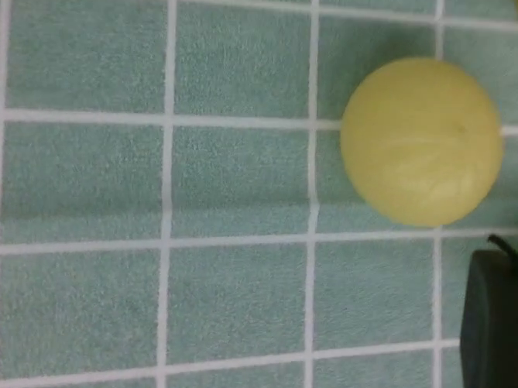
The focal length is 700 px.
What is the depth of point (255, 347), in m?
0.227
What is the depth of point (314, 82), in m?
0.238
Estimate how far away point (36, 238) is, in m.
0.206
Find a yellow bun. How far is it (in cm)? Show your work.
Location: (422, 143)
Edges: (421, 58), (421, 225)
Apparent size = 225 - 58 = 167 px
True size ≈ 5.3 cm
Depth = focal length × true size / apparent size = 700 × 5.3 / 167 = 22.2 cm
